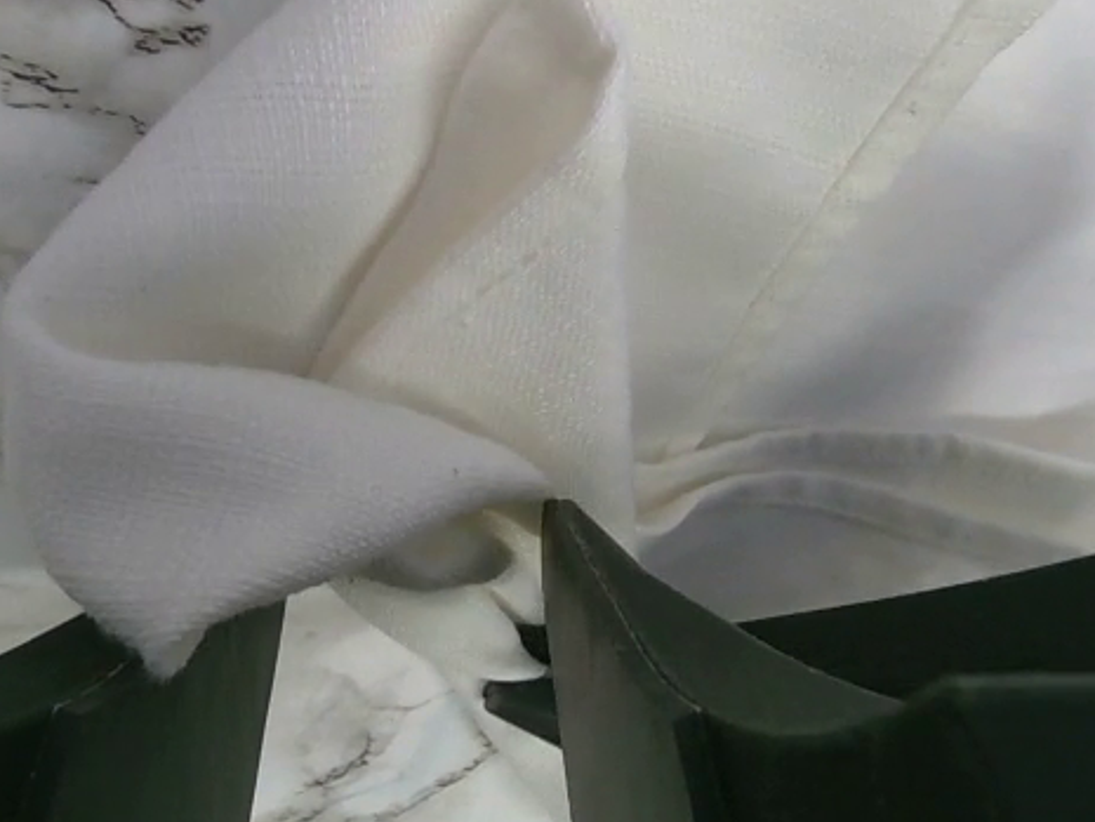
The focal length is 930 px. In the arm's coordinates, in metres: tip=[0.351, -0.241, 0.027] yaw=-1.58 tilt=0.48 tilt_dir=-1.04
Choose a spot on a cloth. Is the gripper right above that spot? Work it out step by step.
Cloth: pixel (563, 201)
Where the gripper would land: (412, 523)
Error right in the image: about 0.022 m
Error up in the image: about 0.052 m
Image right, in the arm's axes = (cos(yaw), sin(yaw)) = (cos(-1.58), sin(-1.58)) = (-0.009, -1.000)
Image up, in the arm's axes = (-sin(yaw), cos(yaw)) = (1.000, -0.009)
Move = error right * image right + error up * image up = 0.022 * (-0.009, -1.000) + 0.052 * (1.000, -0.009) = (0.052, -0.022) m
Goal = tip + move = (0.351, -0.241) + (0.052, -0.022) = (0.403, -0.263) m
Length of the move = sqrt(0.052^2 + (-0.022)^2) = 0.056 m
Lined up (within 0.02 m)? 0.056 >= 0.02, so no
